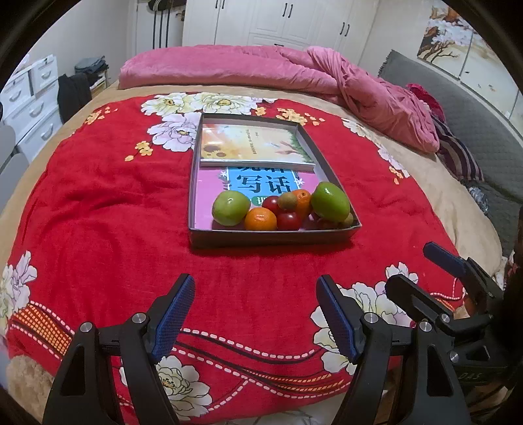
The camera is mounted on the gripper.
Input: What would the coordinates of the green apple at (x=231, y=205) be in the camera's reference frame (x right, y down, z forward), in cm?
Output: (-2.9, -2.0, 22.6)
